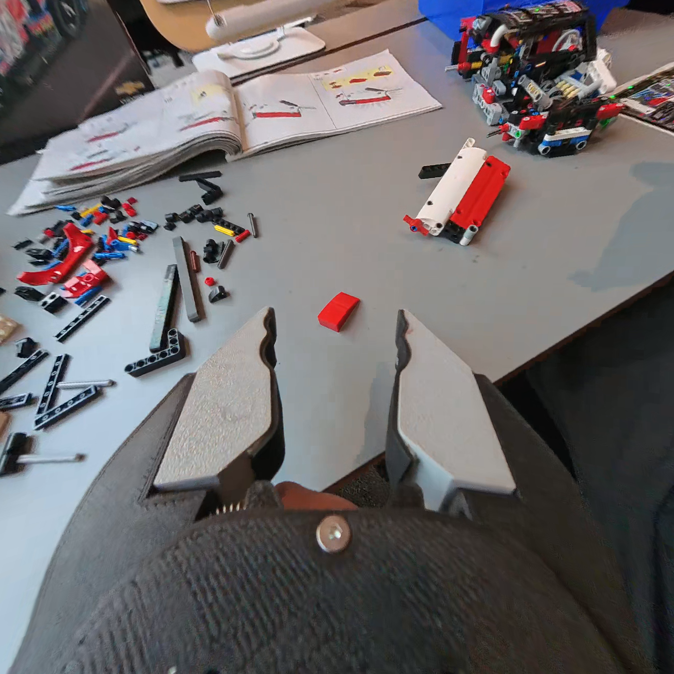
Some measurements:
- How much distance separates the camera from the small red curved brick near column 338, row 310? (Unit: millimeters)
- About 202 mm
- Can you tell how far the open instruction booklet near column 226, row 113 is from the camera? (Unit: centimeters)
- About 34.0 cm
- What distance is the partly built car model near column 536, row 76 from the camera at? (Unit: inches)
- About 11.1 in
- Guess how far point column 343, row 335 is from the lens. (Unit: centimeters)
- About 20.1 cm
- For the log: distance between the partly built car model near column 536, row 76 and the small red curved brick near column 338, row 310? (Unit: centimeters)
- About 32.2 cm
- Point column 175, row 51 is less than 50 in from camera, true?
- Yes
